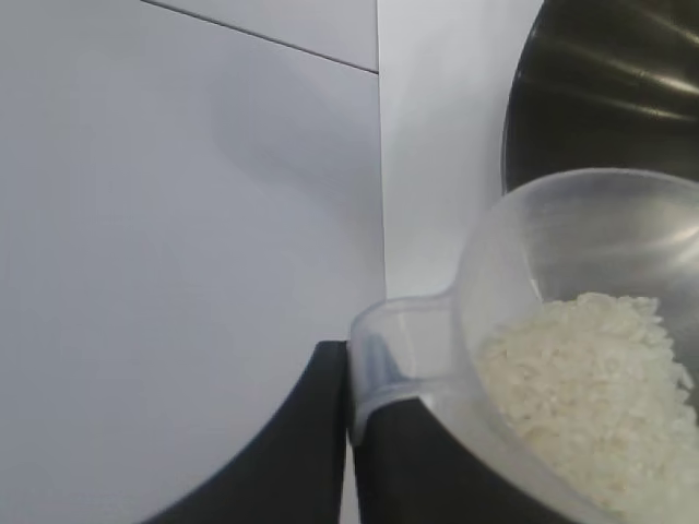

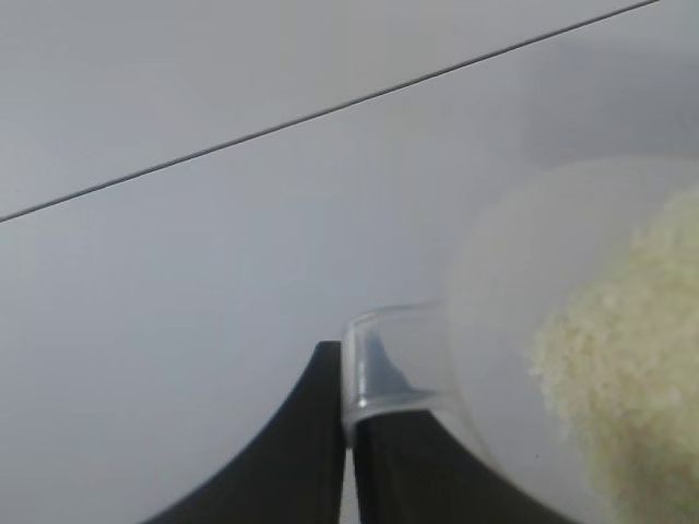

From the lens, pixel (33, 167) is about 343mm away.
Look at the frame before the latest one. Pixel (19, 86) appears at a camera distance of 283mm.
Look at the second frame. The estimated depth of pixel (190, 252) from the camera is 339mm.
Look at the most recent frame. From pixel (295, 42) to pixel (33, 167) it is 182mm.
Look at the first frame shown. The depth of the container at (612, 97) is 266mm.
